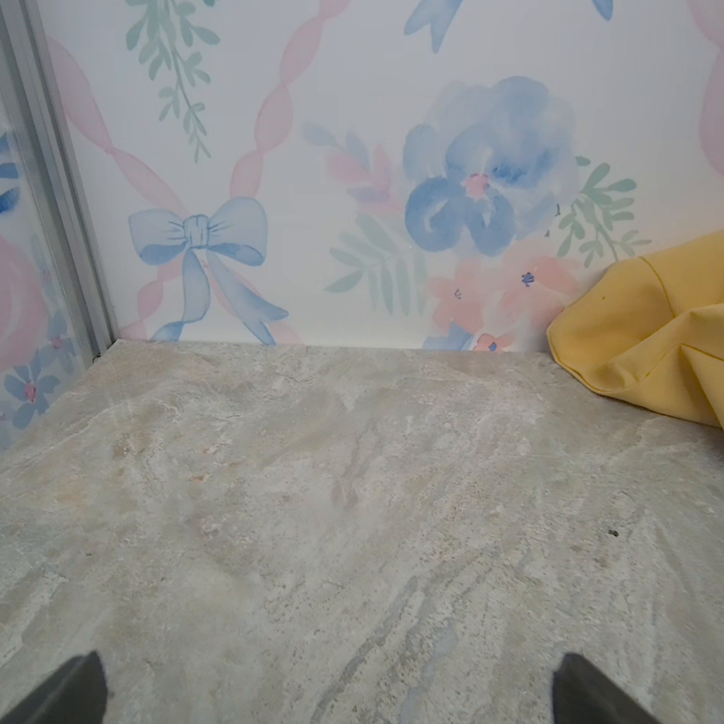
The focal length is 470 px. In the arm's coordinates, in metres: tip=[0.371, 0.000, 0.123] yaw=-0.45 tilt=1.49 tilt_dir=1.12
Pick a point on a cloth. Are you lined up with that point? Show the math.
Cloth: at (719, 330)
Going straight down, the gripper lands: below the picture
Gap right in the picture: about 0.280 m
Gap up in the picture: about 0.252 m
Picture right, in the arm's axes = (cos(yaw), sin(yaw)) = (cos(-0.45), sin(-0.45)) = (0.900, -0.435)
Picture up, in the arm's axes = (-sin(yaw), cos(yaw)) = (0.435, 0.900)
Move = gap right * picture right + gap up * picture up = 0.280 * (0.900, -0.435) + 0.252 * (0.435, 0.900) = (0.362, 0.105) m
New position = tip + move = (0.371, 0.000) + (0.362, 0.105) = (0.733, 0.105) m
Length of the move = sqrt(0.362^2 + 0.105^2) = 0.377 m
Lined up (within 0.02 m)? 0.377 >= 0.02, so no
